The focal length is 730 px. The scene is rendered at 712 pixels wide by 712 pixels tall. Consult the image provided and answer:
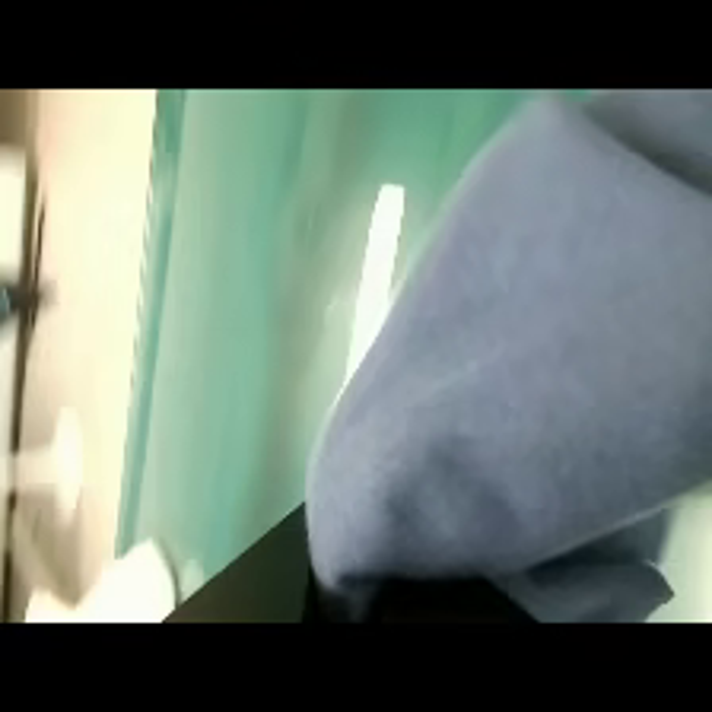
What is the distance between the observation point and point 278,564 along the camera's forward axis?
127 mm

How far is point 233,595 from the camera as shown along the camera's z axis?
11.6 cm

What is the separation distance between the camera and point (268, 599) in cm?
11.4
